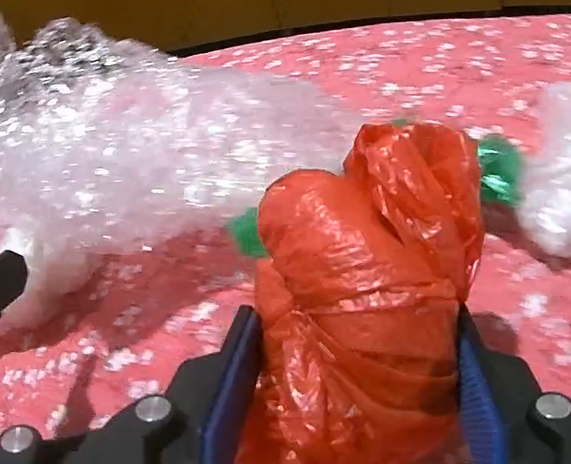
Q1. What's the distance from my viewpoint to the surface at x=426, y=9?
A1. It's roughly 1364 mm from the lens.

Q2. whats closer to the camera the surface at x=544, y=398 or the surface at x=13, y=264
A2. the surface at x=544, y=398

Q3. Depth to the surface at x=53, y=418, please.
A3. 176 mm from the camera.

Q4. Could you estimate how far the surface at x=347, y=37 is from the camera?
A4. Around 356 mm.

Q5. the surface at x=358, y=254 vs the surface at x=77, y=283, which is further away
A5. The surface at x=77, y=283 sits farther back.

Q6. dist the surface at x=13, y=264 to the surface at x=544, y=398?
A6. The distance is about 171 mm.

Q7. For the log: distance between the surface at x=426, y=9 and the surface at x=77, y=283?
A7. roughly 1470 mm

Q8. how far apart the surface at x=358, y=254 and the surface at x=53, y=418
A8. It comes to 160 mm.

